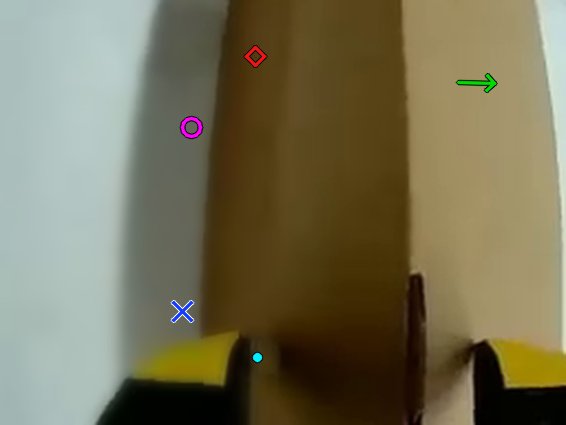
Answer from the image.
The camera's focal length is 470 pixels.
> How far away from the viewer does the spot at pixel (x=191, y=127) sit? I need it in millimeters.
180 millimeters
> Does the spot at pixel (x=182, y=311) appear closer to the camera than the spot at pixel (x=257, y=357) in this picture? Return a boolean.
false
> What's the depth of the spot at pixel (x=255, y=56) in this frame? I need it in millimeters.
165 millimeters
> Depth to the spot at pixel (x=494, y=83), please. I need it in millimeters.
151 millimeters
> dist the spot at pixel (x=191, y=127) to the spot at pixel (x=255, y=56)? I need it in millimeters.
38 millimeters
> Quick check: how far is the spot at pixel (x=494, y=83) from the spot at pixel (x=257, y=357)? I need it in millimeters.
123 millimeters
